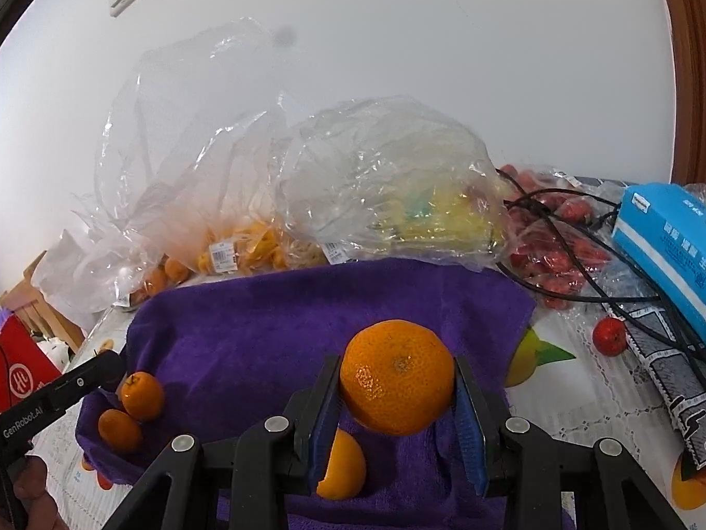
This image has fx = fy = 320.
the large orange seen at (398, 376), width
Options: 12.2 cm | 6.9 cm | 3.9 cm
3.9 cm
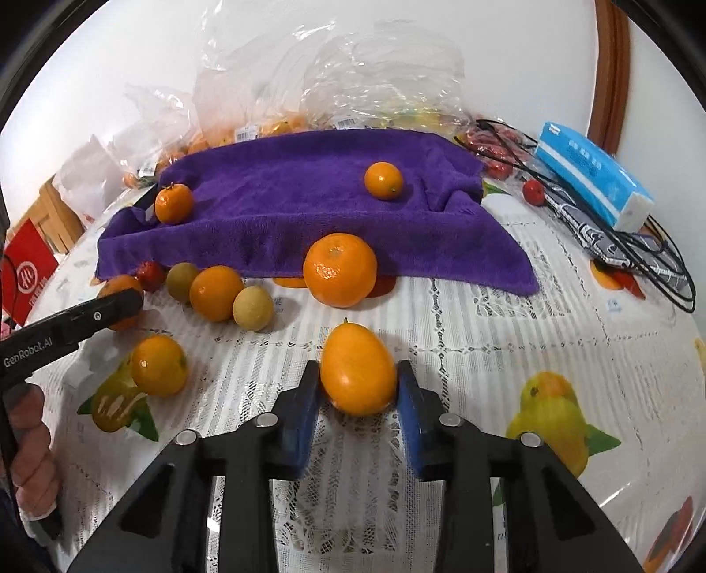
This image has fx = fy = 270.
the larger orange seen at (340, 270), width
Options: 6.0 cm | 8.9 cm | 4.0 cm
4.0 cm
